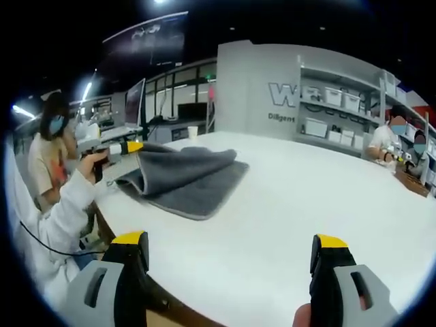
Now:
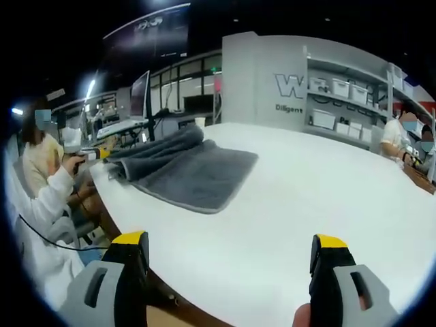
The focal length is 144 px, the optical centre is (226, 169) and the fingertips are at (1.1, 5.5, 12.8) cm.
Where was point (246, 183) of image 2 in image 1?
[238, 191]
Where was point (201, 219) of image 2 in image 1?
[194, 225]
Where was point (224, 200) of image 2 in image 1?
[216, 207]
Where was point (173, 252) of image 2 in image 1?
[167, 256]
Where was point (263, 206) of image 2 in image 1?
[253, 213]
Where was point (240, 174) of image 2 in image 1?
[231, 182]
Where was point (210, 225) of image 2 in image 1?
[203, 230]
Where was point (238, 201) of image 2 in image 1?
[230, 208]
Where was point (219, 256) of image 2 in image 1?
[210, 260]
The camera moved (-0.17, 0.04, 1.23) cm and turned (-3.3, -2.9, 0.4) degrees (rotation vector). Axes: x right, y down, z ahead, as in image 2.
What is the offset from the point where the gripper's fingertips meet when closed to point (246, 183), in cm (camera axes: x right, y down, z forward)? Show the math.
In image 1: (238, 191)
Lens distortion: small
Corrected for the turn = (238, 191) rotated by (3.3, 2.9, -0.4) degrees = (245, 183)
Disparity in x = 245 − 246 = -1 px, too small to triangulate
Depth ≈ 33.9 cm
Right of the camera ≈ 4.9 cm
Down from the camera ≈ 3.3 cm
Offset = (right, down, depth) − fingertips = (4.9, 3.3, 33.9) − (1.1, 5.5, 12.8) = (3.8, -2.2, 21.1) cm
If I closed now, would that point be between the fingertips? no
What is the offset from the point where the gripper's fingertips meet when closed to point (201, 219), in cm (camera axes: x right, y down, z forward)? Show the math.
In image 1: (194, 225)
Lens distortion: small
Corrected for the turn = (194, 225) rotated by (3.3, 2.9, -0.4) degrees = (202, 215)
Disparity in y = 215 − 219 = -4 px, too small to triangulate
Depth ≈ 23.2 cm
Right of the camera ≈ -4.2 cm
Down from the camera ≈ 8.5 cm
Offset = (right, down, depth) − fingertips = (-4.2, 8.5, 23.2) − (1.1, 5.5, 12.8) = (-5.3, 3.0, 10.4) cm
If I closed now, would that point be between the fingertips? no
